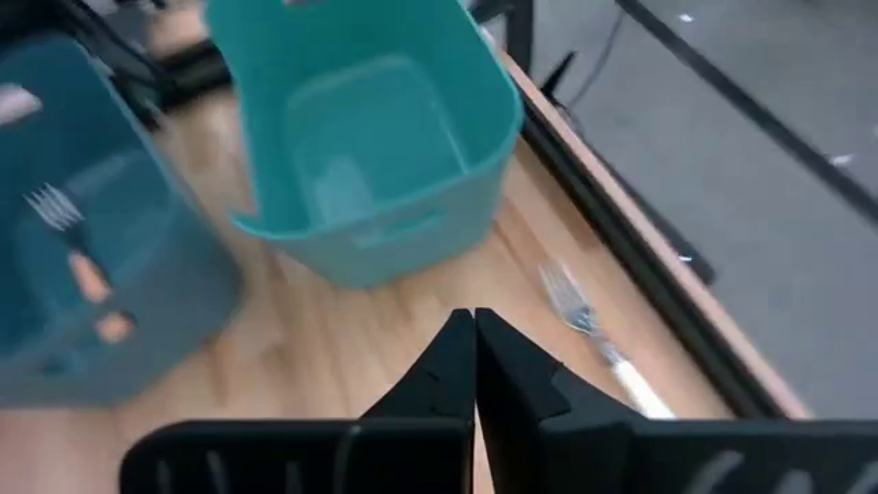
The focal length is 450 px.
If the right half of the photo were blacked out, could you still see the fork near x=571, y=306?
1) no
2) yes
1) no
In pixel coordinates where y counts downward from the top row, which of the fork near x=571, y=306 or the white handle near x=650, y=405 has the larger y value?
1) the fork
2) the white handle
2) the white handle
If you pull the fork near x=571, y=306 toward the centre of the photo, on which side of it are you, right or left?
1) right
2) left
2) left
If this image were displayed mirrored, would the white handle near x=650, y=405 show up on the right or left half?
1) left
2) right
1) left
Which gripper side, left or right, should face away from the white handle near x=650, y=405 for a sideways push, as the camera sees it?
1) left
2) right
1) left
